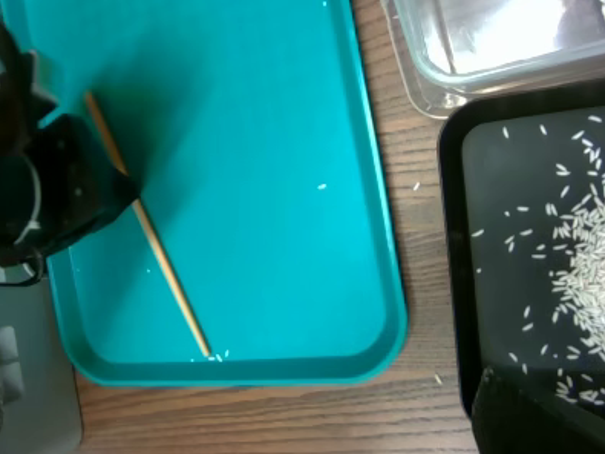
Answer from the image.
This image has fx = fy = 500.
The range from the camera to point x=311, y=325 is 35.3 centimeters.
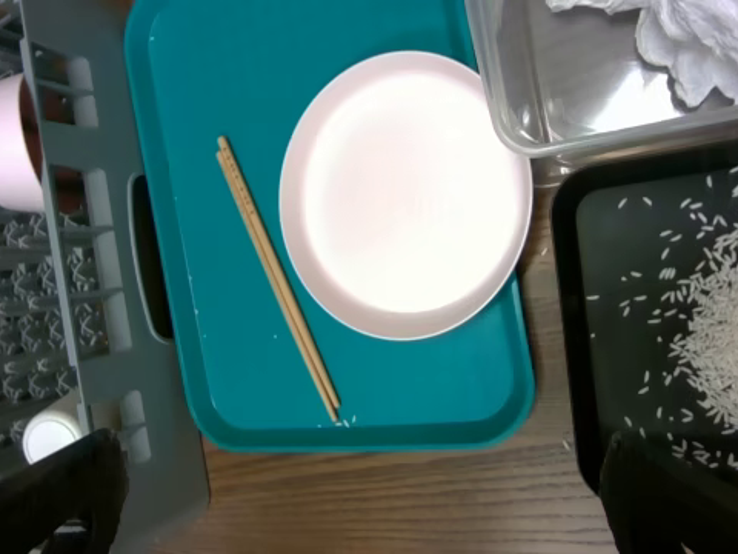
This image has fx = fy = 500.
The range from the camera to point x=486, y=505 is 34.3 centimeters.
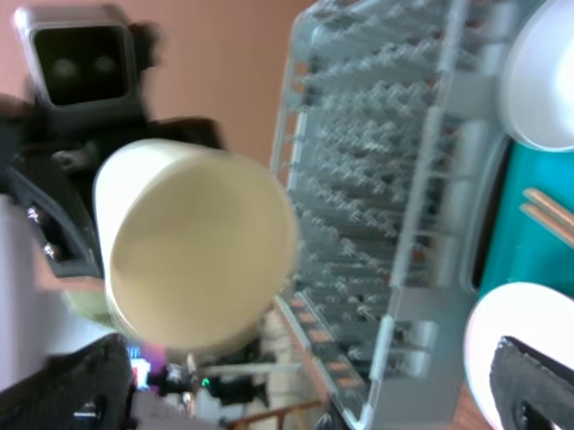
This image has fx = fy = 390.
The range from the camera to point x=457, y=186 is 33.5 centimeters.
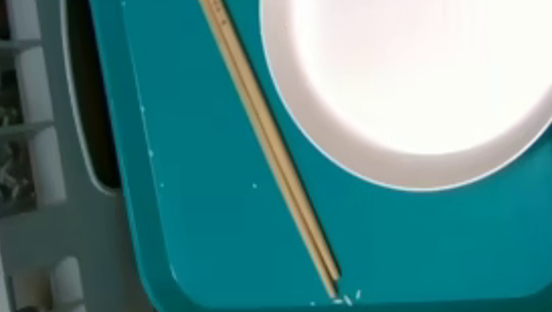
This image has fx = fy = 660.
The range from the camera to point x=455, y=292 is 35.2 centimeters.
